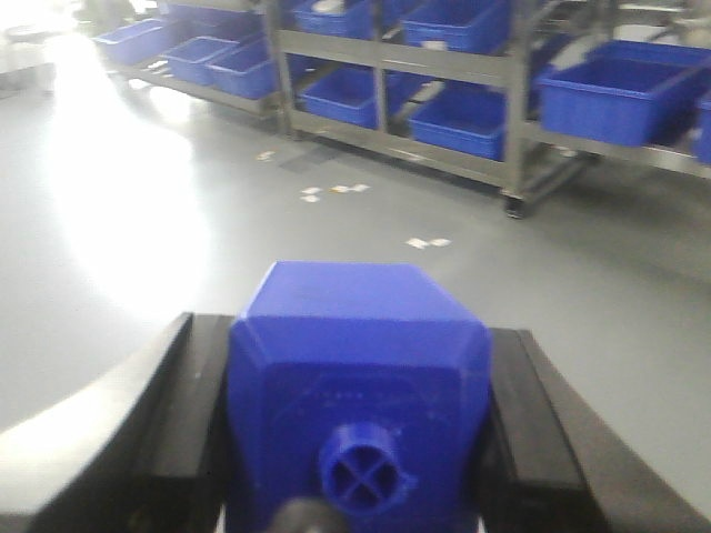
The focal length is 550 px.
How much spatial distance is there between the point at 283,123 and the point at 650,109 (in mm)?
1849

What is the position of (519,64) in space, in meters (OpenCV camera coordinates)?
(0.602, -0.594, 1.855)

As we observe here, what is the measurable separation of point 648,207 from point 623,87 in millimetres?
465

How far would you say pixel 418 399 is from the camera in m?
0.084

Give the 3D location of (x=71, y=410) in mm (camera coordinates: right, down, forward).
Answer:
(-39, 24, 79)

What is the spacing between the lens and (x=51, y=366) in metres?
1.601

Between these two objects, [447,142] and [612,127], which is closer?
[612,127]

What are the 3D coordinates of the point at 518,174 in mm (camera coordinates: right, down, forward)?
(656, -244, 2029)

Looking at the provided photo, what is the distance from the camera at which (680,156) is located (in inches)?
62.34

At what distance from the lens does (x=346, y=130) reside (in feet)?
8.616

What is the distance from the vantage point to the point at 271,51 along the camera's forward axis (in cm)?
277.7

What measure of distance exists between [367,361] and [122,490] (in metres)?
0.037

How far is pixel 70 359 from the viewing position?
5.329 ft

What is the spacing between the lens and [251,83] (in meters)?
2.855

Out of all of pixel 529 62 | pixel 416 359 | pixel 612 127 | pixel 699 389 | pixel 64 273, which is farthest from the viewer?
pixel 64 273

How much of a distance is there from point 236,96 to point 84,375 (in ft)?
6.039

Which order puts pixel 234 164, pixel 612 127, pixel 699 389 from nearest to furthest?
pixel 699 389
pixel 612 127
pixel 234 164

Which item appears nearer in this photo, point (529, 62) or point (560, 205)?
point (529, 62)

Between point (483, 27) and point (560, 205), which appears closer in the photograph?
point (483, 27)

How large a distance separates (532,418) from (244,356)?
0.046m

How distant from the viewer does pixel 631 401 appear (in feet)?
4.360

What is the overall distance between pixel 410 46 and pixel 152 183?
136.0 centimetres

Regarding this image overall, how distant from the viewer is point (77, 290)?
1.920 m
